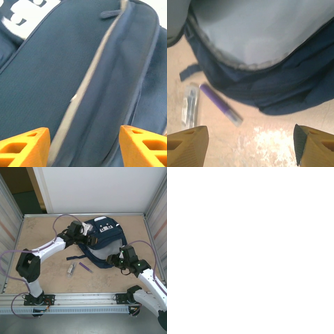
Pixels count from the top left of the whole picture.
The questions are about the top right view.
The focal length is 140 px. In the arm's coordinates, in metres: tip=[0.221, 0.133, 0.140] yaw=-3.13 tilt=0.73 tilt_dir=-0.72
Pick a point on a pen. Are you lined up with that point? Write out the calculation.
Pen: pixel (218, 104)
Spot straight below the gripper: (300, 105)
Error right in the picture ≈ -0.162 m
Error up in the picture ≈ -0.012 m
Picture right, in the arm's axes = (cos(yaw), sin(yaw)) = (cos(-3.13), sin(-3.13)) = (-1.000, -0.012)
Picture up, in the arm's axes = (-sin(yaw), cos(yaw)) = (0.012, -1.000)
Move = error right · picture right + error up · picture up = -0.162 · (-1.000, -0.012) + (-0.012) · (0.012, -1.000) = (0.162, 0.014) m
Target = tip + move = (0.221, 0.133) + (0.162, 0.014) = (0.383, 0.147) m
Length of the move = √(0.162² + 0.014²) = 0.163 m
Lined up (within 0.02 m)? 0.163 ≥ 0.02, so no
